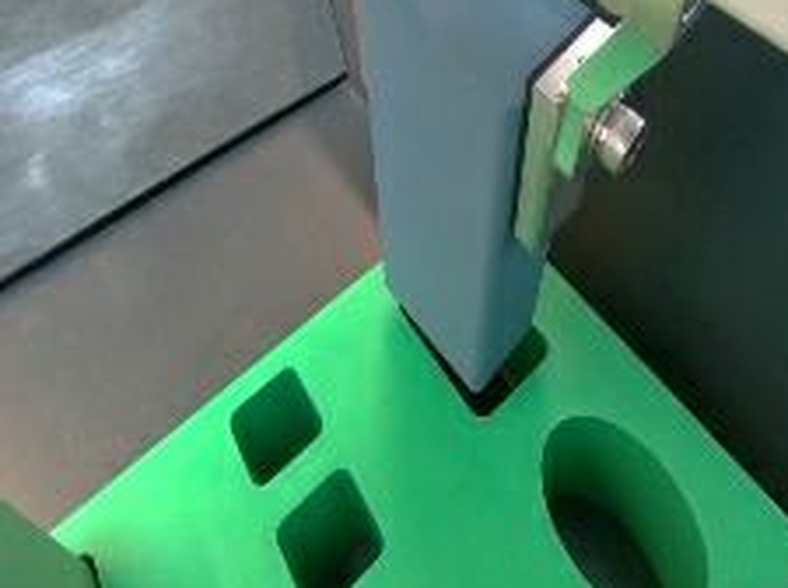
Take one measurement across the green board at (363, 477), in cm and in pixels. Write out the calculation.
True size ≈ 20.7 cm
Opposite edges: (120, 477), (747, 477)
Size in pixels = 747 - 120 = 627 px
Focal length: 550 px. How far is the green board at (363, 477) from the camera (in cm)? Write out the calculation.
Depth = focal length × true size / size in pixels = 550 × 20.7 / 627 = 18.2 cm
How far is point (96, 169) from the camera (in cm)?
32.2
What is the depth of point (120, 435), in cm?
25.3
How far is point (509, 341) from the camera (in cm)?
18.8
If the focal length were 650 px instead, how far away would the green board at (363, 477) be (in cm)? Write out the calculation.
Depth = focal length × true size / size in pixels = 650 × 20.7 / 627 = 21.5 cm
